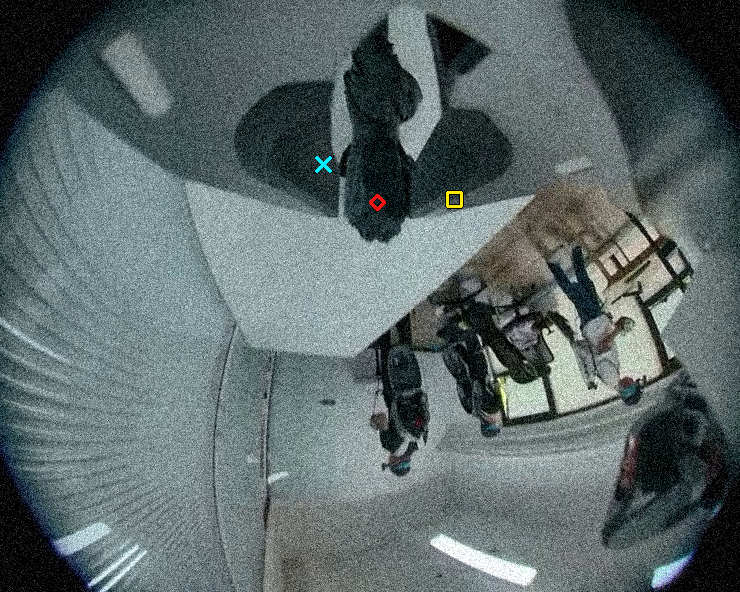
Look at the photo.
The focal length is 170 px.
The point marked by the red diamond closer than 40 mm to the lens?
No
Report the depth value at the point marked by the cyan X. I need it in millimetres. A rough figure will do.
63 mm
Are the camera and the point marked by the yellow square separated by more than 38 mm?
Yes
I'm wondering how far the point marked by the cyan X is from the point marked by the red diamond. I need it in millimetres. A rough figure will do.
32 mm
